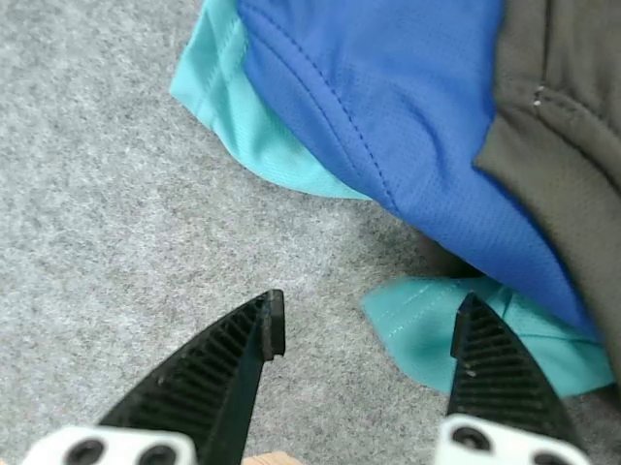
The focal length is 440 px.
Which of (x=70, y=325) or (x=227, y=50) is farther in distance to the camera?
(x=70, y=325)

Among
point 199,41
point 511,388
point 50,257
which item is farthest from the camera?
point 50,257

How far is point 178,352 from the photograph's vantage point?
3.97 inches

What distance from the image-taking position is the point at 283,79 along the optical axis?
0.440 feet

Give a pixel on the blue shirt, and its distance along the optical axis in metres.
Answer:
[389, 107], 0.124 metres

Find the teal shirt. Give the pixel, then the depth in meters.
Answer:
(426, 324), 0.148 meters

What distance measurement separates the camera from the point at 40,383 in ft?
0.621

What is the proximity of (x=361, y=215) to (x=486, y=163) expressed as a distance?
57 mm

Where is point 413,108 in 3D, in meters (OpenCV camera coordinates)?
(0.032, -0.034, 0.124)

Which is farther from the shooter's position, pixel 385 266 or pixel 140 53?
pixel 385 266

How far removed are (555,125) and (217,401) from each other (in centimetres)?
11.1

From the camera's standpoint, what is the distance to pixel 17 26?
0.501 ft

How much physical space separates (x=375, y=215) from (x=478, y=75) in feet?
0.202

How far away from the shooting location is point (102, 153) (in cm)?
16.4

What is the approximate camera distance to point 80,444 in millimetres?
72

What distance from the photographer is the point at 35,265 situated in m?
0.175

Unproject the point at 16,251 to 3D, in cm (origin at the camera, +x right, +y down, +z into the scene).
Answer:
(-11.1, 0.9, 17.4)

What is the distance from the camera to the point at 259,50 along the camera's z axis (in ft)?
0.461

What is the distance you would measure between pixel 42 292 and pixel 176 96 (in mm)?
97
